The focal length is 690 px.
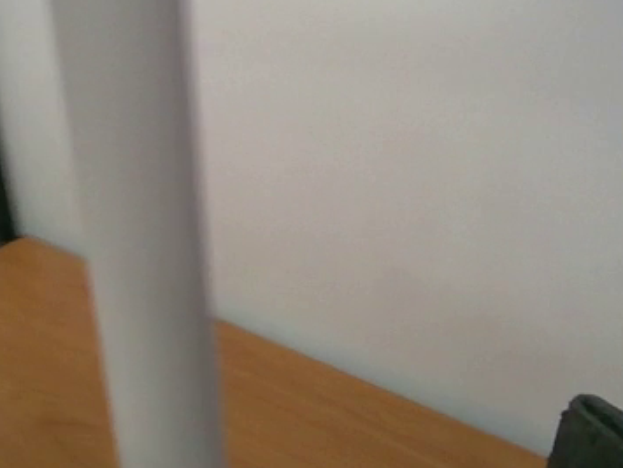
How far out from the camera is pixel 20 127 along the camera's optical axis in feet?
2.635

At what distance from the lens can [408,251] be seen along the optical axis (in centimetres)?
57.5

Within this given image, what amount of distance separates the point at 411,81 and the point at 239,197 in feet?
0.697

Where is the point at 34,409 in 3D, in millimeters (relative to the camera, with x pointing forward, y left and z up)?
(598, 248, -158)

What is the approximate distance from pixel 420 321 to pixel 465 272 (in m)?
0.066

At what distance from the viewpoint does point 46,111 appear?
0.761 meters

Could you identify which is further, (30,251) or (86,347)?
(30,251)

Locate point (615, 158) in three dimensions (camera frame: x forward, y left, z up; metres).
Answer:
(0.463, -0.191, 0.049)

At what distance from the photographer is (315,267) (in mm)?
636

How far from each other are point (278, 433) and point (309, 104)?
274 mm

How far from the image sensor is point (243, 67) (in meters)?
0.586

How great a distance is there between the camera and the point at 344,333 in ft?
2.129

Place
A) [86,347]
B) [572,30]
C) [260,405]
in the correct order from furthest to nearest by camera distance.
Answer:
[86,347] > [260,405] > [572,30]

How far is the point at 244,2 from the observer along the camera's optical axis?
1.831 feet

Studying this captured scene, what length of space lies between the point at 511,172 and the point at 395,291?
150mm

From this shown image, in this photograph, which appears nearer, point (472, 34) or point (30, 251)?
point (472, 34)

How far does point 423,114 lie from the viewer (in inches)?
20.39

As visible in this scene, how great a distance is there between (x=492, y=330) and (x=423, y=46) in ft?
0.742

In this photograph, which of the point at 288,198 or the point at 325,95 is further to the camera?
the point at 288,198

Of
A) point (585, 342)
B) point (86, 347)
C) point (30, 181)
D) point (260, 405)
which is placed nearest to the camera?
point (585, 342)

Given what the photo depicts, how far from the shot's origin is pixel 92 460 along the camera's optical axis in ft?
1.808

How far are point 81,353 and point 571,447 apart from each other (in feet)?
2.088

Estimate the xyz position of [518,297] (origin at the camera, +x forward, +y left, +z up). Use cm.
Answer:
(53.9, -15.1, -4.5)
